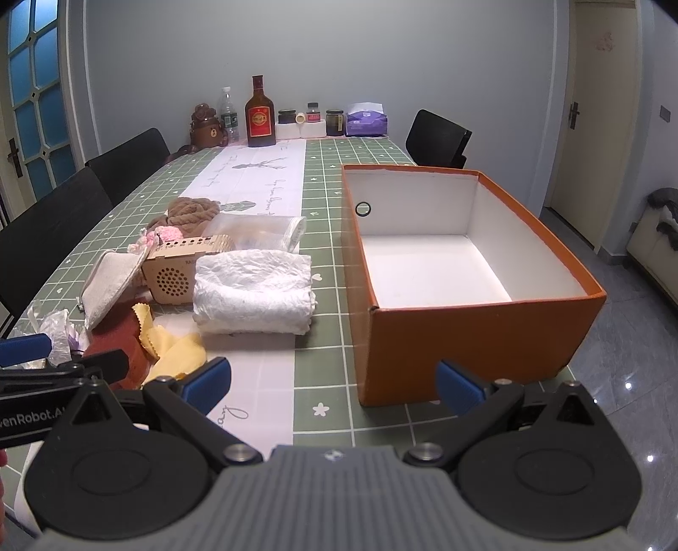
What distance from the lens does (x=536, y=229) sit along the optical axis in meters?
0.30

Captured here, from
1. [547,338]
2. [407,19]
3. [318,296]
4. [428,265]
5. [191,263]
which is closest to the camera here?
[547,338]

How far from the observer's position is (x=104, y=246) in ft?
1.61

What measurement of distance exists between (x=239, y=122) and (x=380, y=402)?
1148mm

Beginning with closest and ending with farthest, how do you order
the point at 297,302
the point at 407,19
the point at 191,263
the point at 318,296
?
the point at 297,302 → the point at 191,263 → the point at 318,296 → the point at 407,19

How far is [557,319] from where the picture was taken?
202 millimetres

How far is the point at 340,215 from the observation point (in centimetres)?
54.9

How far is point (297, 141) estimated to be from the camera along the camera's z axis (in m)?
1.01

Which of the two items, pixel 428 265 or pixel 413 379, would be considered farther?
pixel 428 265

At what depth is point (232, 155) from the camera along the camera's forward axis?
0.91 m

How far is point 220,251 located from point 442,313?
0.781 feet

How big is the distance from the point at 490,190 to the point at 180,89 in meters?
1.16

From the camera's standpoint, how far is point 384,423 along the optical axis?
247mm

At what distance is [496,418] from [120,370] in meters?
0.18

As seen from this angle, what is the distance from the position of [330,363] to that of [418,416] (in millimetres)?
98

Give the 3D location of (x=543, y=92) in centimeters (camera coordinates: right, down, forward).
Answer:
(94.9, -87.0, 101.0)

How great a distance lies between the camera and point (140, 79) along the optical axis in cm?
88.5

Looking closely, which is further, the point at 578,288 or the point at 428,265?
the point at 428,265

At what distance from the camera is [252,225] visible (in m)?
0.41

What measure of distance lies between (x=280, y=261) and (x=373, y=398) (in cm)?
16.8

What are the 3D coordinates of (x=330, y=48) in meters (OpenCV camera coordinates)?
(-0.015, -0.857, 0.925)

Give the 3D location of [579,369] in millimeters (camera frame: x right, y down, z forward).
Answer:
(1118, 390, 1096)

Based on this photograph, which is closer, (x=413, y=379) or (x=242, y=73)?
(x=413, y=379)
